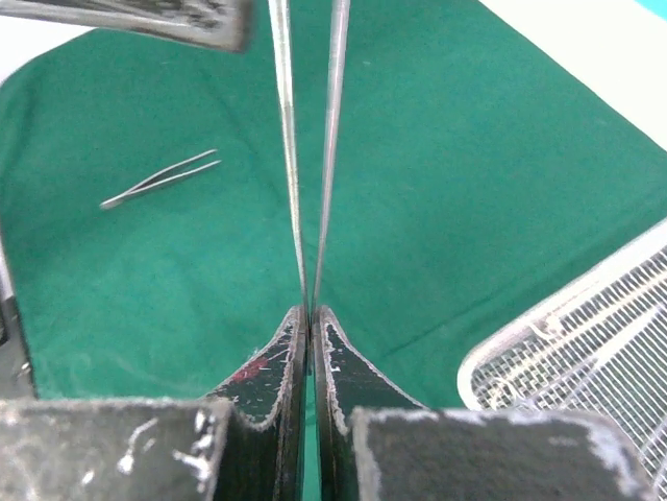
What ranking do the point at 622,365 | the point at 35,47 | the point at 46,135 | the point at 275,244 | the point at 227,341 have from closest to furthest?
the point at 622,365 < the point at 227,341 < the point at 275,244 < the point at 46,135 < the point at 35,47

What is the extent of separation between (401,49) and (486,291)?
11.28 inches

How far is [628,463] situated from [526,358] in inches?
13.43

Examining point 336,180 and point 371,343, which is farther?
point 336,180

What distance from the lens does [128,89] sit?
0.55 m

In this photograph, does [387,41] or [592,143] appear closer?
[592,143]

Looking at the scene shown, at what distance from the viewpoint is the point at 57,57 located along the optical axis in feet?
1.97

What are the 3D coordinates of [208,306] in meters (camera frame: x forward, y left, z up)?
(0.411, 0.114, -0.051)

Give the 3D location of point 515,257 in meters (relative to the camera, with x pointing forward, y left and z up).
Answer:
(0.378, -0.152, -0.006)

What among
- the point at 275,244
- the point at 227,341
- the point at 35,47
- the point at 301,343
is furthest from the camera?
the point at 35,47

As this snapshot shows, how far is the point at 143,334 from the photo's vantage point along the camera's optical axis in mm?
412

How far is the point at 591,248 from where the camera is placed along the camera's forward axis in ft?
1.21

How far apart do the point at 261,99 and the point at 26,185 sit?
29.4 cm

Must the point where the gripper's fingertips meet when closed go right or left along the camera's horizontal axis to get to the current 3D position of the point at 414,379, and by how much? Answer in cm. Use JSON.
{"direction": "right", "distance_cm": 7.0}

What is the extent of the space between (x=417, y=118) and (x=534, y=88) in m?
0.12

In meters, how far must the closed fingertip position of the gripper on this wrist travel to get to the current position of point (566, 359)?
0.27

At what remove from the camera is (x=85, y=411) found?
0.03 m

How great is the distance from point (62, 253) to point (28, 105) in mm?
244

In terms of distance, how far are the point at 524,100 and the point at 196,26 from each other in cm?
42.0

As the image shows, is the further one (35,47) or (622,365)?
(35,47)

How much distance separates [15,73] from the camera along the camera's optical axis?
0.61m

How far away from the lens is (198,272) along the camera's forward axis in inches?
16.82

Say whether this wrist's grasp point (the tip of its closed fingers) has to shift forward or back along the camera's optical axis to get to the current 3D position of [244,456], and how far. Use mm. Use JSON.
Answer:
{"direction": "back", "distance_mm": 106}

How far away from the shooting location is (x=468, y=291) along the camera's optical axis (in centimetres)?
37.4

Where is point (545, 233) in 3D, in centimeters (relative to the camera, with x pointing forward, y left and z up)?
(38.2, -17.8, 1.4)

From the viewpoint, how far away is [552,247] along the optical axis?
0.38 meters

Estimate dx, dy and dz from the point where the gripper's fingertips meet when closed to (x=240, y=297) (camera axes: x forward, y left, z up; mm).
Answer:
(260, 78, -22)
